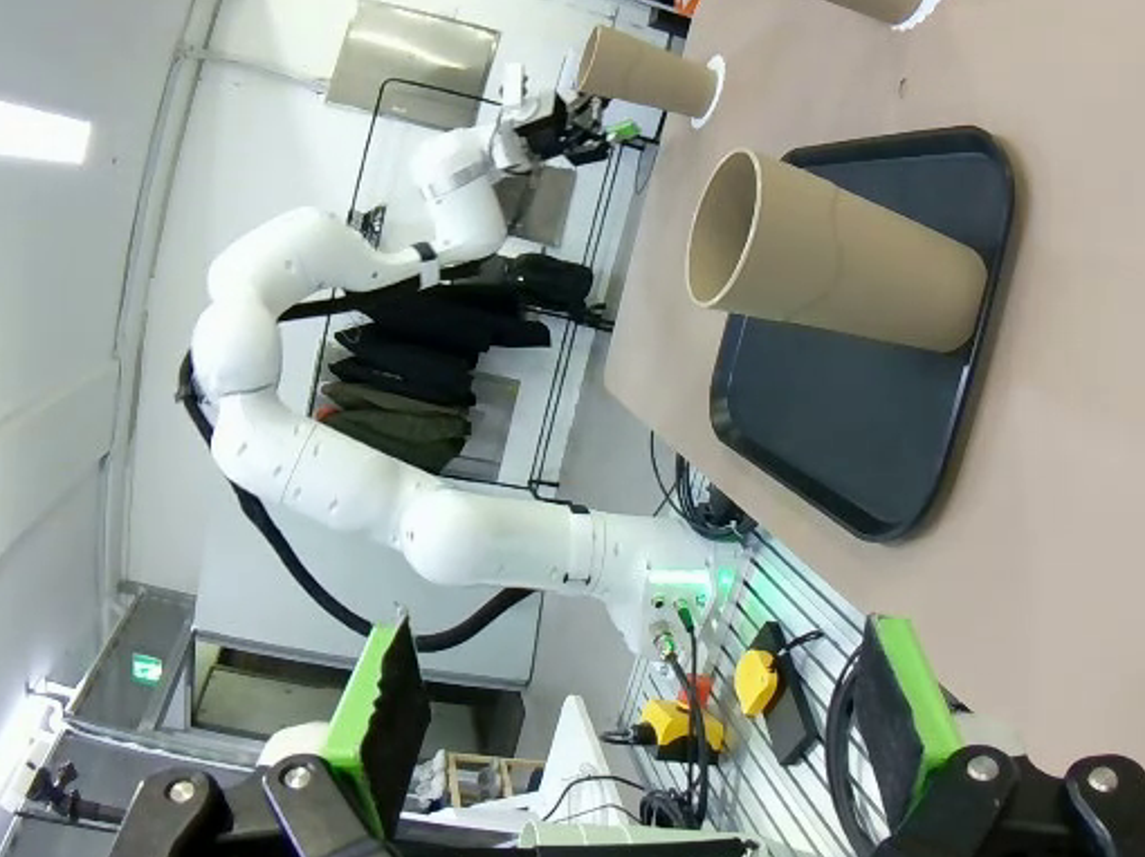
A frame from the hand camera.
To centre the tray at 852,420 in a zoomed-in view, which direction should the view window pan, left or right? Right.
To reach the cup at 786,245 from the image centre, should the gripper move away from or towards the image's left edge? Away from.
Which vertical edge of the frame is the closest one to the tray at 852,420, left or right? Right.
